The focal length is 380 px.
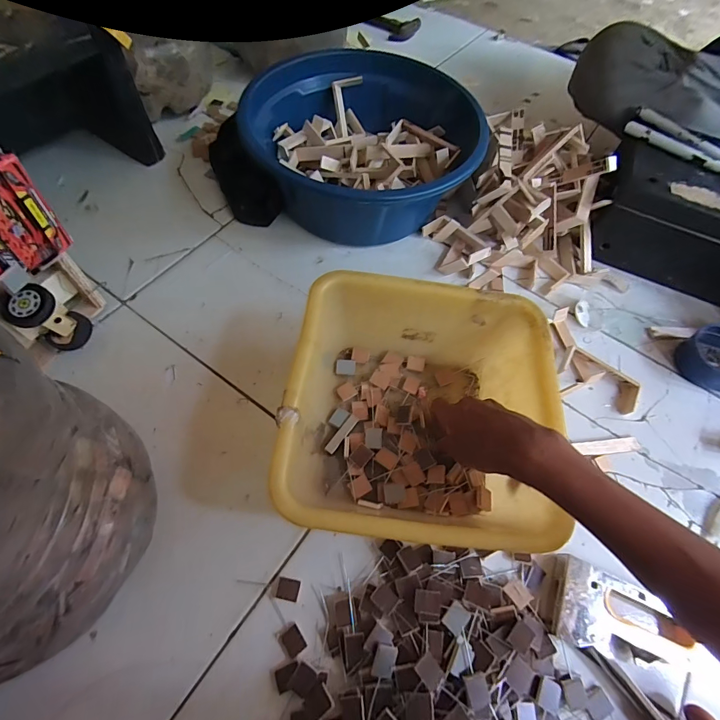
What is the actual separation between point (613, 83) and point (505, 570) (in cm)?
73.5

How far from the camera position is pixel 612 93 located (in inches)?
24.01

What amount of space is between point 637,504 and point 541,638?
0.20 meters

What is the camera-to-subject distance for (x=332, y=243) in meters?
0.61

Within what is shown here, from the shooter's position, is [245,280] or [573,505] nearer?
[573,505]

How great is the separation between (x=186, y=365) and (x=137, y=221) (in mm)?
281

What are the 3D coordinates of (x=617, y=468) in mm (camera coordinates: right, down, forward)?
(323, 135, 476)

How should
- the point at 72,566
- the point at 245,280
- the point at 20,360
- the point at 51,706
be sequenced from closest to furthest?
the point at 20,360
the point at 72,566
the point at 51,706
the point at 245,280

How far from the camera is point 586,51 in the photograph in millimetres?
625

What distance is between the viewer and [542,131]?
591 mm

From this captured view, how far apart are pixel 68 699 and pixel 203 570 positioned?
0.461 ft

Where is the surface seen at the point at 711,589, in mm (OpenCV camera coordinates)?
(221, 145, 240)

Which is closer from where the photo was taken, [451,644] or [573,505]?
[573,505]

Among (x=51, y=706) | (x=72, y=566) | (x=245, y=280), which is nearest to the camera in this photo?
(x=72, y=566)

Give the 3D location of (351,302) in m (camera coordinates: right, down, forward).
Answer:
(-0.011, -0.070, 0.461)

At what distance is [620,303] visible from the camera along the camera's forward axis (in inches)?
23.46

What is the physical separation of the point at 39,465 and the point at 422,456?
0.35 metres

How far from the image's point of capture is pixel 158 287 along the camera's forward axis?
0.56 m

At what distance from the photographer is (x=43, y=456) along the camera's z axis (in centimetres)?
22.4

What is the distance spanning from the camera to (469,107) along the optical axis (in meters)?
0.59

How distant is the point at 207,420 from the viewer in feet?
1.54

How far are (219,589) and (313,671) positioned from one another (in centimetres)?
11.9
